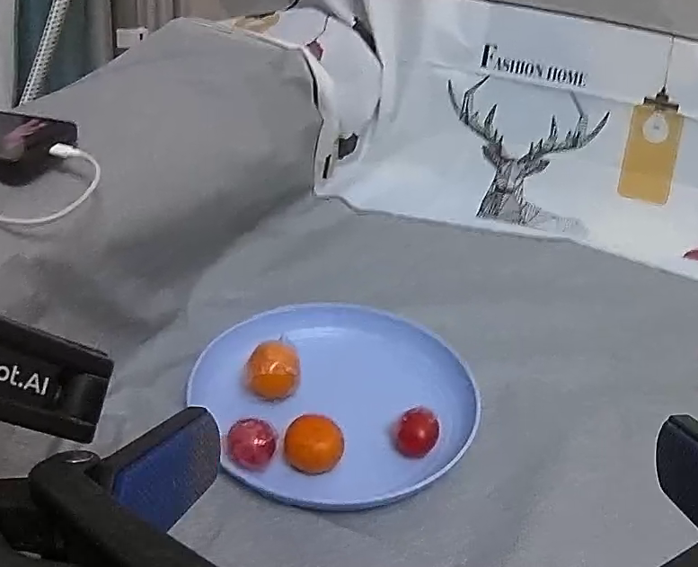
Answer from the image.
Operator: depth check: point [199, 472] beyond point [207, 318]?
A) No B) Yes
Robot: A
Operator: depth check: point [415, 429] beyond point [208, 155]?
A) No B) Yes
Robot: A
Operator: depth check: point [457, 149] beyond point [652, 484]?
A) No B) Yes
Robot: B
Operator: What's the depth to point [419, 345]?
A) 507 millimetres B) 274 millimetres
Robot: A
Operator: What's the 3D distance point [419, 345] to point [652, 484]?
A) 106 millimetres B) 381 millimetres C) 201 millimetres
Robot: C
